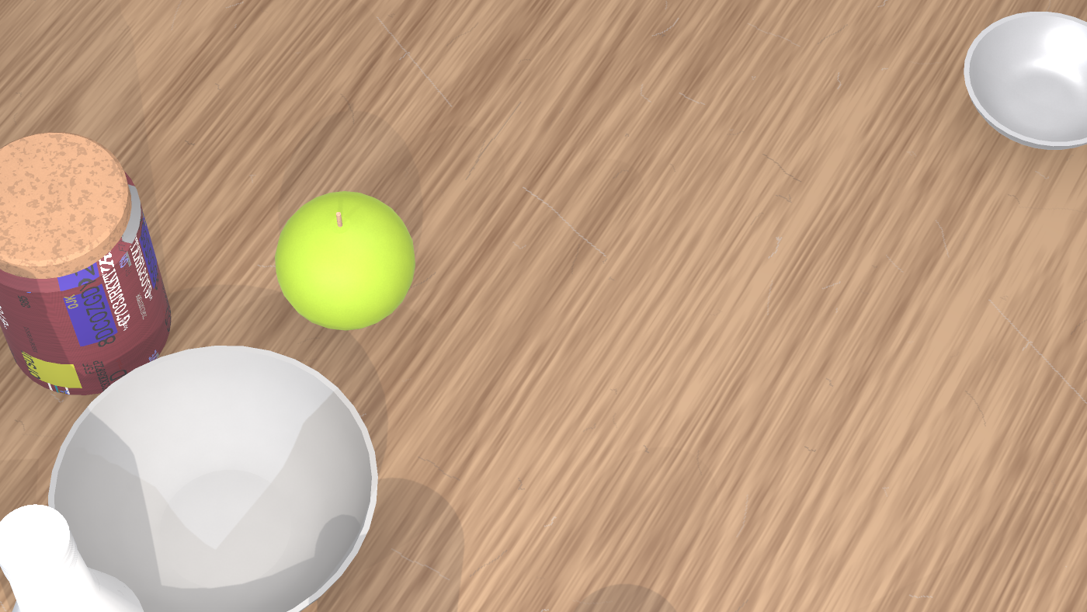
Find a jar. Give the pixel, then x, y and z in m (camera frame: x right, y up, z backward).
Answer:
[76, 266], at (-0.225, 0.019, -1.054)

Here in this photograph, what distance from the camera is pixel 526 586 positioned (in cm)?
109.4

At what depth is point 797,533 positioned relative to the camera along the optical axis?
3.637ft

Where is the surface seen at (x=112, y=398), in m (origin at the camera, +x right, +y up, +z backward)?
(-0.217, -0.047, -1.099)

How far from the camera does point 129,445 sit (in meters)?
1.11

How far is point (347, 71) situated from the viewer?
1.26 meters

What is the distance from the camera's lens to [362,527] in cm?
105.9

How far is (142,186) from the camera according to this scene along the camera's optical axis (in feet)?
4.01

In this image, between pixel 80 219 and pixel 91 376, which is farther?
pixel 91 376

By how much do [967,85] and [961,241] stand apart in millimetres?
91

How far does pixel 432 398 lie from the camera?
115.1 cm

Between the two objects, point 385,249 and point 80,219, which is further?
point 385,249

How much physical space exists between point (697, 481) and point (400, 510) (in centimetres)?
15.3

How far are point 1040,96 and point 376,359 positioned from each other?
0.41m

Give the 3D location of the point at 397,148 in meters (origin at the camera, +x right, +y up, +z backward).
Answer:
(-0.083, 0.089, -1.236)

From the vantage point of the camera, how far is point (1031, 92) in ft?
4.10

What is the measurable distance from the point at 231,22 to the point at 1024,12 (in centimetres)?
46.0

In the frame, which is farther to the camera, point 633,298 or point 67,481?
point 633,298
